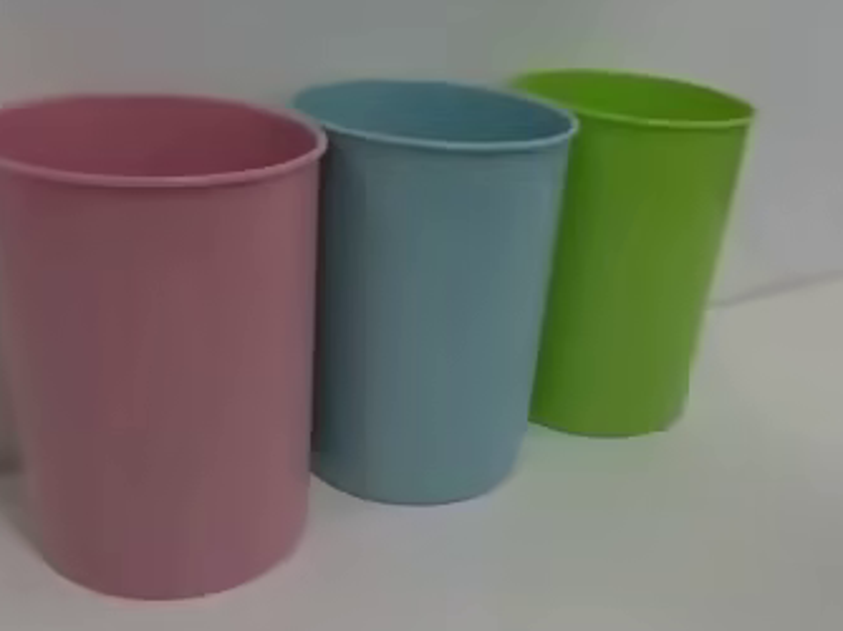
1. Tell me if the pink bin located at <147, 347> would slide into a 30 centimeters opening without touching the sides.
Yes.
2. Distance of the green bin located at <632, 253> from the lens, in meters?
About 0.632 meters.
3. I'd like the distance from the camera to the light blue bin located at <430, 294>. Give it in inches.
About 21.2 inches.
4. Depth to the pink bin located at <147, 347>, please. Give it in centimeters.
About 44.1 centimeters.
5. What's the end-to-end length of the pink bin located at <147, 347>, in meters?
About 0.267 meters.
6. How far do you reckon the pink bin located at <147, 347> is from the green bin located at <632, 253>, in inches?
About 12.6 inches.
